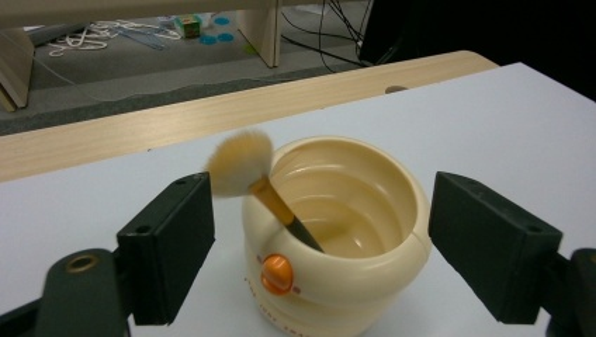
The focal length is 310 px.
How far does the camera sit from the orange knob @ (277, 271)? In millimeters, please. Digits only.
136
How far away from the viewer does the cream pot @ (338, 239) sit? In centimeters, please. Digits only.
24.0
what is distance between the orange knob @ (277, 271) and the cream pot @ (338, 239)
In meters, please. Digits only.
0.112
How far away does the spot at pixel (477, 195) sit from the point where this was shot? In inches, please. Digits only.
3.2
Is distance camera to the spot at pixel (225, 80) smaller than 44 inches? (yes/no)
no
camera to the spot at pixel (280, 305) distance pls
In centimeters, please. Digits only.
16.4
